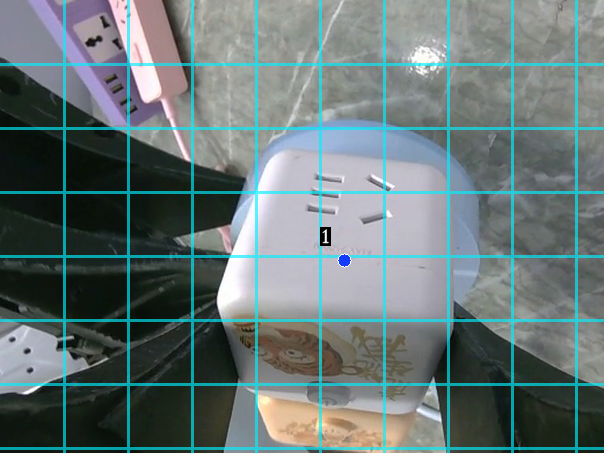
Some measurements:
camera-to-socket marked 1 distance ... 4.3 inches
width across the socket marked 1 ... 2.2 inches
